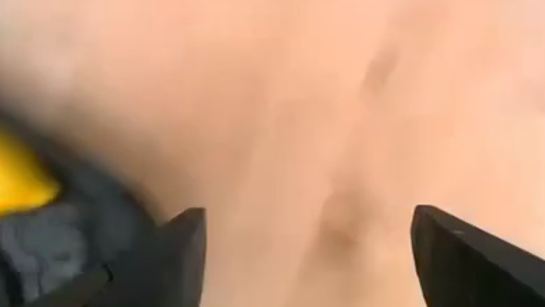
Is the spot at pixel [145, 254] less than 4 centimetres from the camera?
no
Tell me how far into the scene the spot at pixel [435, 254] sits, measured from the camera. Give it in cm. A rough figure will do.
9 centimetres
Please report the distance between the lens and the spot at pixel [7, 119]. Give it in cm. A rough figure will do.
19 centimetres
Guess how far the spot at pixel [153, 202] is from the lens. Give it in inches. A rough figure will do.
9 inches
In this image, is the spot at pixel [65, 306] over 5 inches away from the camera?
no
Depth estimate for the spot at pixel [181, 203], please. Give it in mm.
232 millimetres
